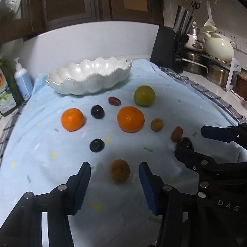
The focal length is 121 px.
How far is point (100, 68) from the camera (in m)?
0.441
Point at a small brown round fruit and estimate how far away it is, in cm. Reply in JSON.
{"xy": [119, 169], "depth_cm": 13.6}
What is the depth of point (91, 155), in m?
0.177
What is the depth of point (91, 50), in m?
0.433
